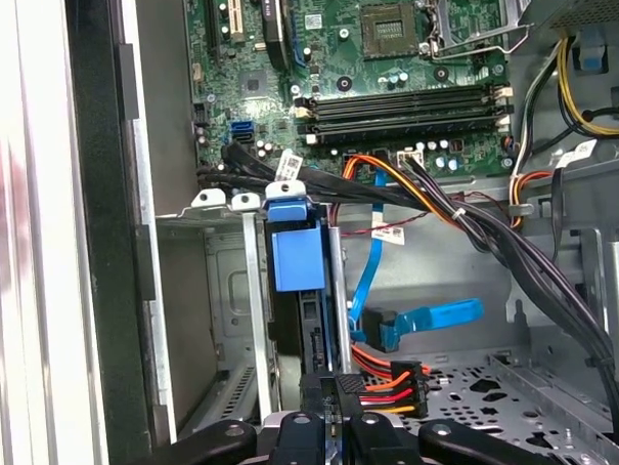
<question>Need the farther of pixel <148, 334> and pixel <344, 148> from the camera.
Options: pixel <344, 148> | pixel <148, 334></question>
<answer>pixel <344, 148></answer>
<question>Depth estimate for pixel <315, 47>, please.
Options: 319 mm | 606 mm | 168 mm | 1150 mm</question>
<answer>319 mm</answer>
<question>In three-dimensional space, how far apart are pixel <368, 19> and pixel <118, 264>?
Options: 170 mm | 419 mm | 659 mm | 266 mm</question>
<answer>266 mm</answer>
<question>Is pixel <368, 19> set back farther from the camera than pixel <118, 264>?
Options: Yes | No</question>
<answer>Yes</answer>
